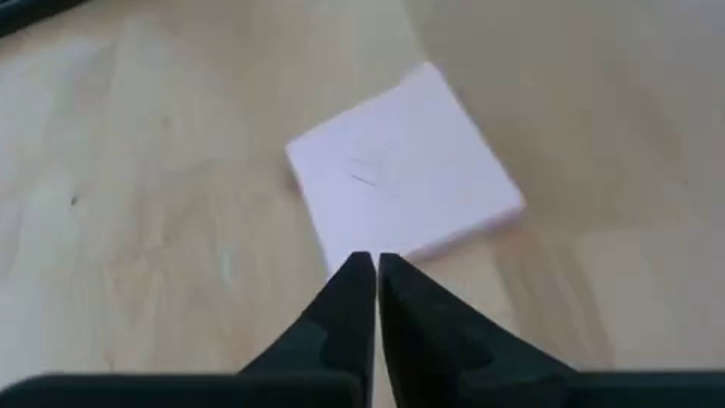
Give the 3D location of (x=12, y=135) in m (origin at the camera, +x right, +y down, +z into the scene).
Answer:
(-0.229, -0.045, 0.300)

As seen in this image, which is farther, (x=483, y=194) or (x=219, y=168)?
(x=219, y=168)

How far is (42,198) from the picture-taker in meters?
0.262

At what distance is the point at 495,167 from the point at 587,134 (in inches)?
1.65

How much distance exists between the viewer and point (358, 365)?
0.205 ft

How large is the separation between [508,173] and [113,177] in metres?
0.202

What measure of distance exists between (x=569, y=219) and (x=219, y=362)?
14.2 cm

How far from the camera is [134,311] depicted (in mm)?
210

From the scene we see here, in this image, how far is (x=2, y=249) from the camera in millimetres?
252

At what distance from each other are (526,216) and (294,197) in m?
0.097

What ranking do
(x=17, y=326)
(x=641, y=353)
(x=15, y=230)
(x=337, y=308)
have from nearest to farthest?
(x=337, y=308), (x=641, y=353), (x=17, y=326), (x=15, y=230)

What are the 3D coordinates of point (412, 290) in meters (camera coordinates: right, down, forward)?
(0.009, 0.015, 0.086)

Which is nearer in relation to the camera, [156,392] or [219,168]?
[156,392]

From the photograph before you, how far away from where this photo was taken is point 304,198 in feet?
0.701

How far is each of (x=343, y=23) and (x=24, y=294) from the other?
0.216m

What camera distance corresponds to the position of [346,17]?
0.866 feet

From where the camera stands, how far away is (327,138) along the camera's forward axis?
0.694ft

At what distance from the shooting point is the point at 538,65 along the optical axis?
0.703ft

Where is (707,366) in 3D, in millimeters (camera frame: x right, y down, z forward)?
(100, 47, 148)

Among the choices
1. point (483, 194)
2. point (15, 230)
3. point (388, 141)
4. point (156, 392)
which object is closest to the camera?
point (156, 392)

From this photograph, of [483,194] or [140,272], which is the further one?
[140,272]

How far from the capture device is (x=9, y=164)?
0.938 feet

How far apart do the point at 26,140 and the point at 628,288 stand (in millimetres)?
334
